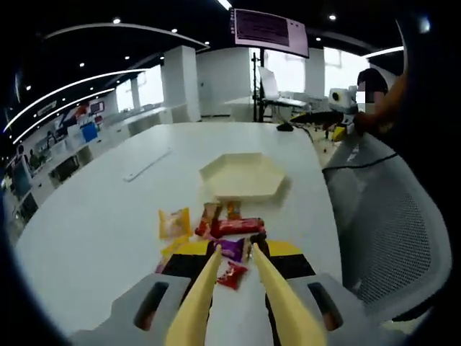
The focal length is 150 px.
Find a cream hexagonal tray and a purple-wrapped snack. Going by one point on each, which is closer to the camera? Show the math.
Cream hexagonal tray: pixel (248, 176), depth: about 39.8 cm
Purple-wrapped snack: pixel (234, 250), depth: about 20.5 cm
Compare the depths: 20.5 < 39.8
Closer: purple-wrapped snack
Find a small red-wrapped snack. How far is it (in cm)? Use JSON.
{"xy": [231, 279], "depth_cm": 16.8}
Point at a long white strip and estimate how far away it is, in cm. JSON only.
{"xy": [137, 70], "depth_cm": 378.2}
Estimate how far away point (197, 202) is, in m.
0.324
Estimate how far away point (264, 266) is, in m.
0.071
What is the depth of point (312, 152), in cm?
52.5
